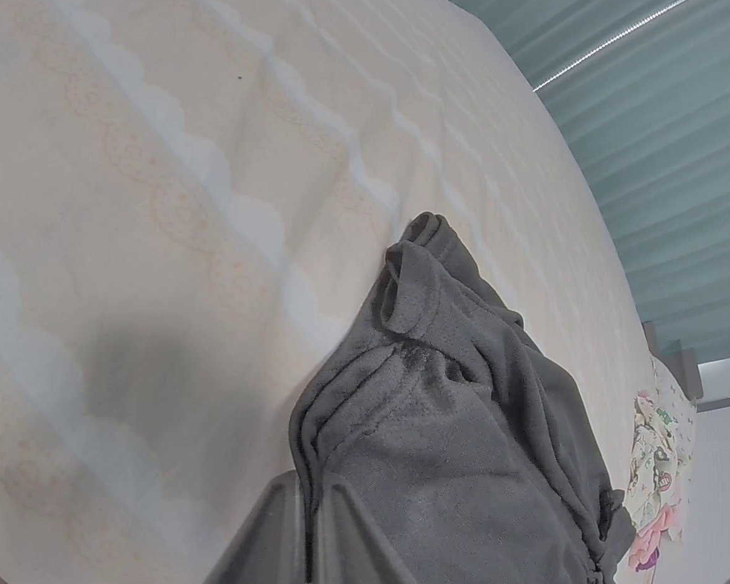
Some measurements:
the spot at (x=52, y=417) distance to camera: 5.2 cm
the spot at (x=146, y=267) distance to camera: 7.9 cm
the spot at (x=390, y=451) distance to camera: 11.3 cm
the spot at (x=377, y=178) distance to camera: 16.8 cm
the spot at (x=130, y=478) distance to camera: 6.0 cm
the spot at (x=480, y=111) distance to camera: 35.9 cm
